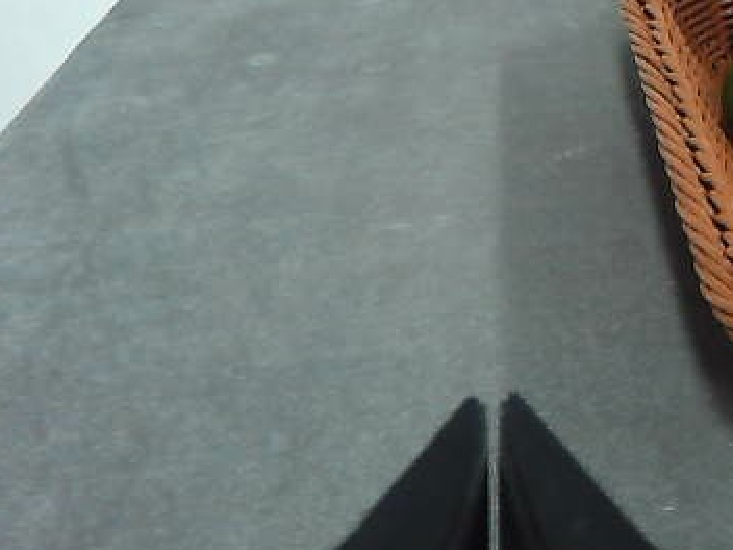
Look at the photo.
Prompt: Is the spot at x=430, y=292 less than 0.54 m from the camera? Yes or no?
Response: yes

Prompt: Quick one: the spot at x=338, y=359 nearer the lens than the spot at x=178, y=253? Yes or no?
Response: yes

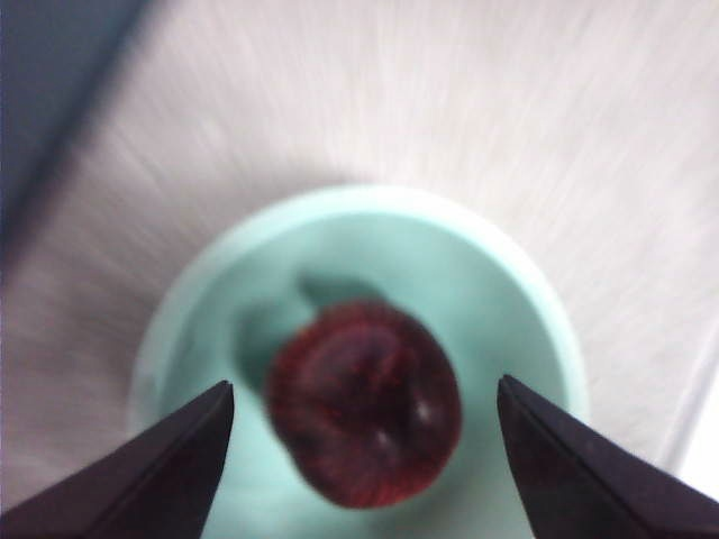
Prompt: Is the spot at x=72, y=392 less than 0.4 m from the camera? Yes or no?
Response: yes

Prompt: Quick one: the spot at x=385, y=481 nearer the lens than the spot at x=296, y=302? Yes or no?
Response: yes

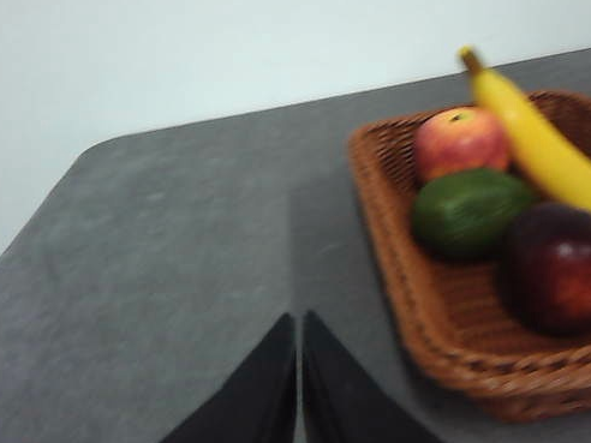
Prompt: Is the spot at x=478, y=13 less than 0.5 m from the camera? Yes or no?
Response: no

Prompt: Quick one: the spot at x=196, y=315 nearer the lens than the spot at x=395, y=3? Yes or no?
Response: yes

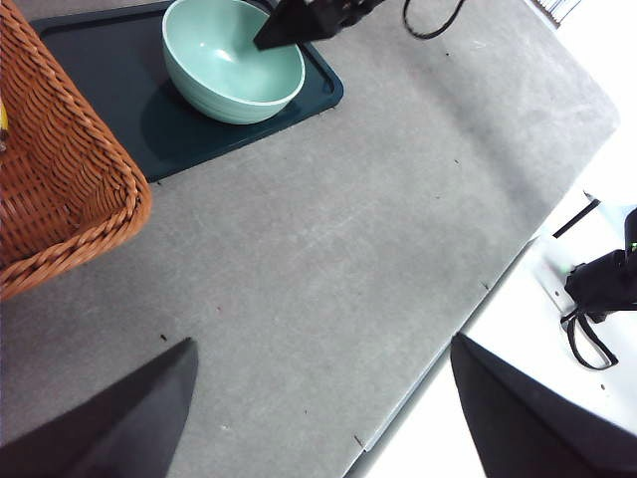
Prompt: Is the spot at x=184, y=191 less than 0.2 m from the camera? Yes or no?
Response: no

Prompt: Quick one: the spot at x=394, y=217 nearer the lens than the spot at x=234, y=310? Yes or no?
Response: no

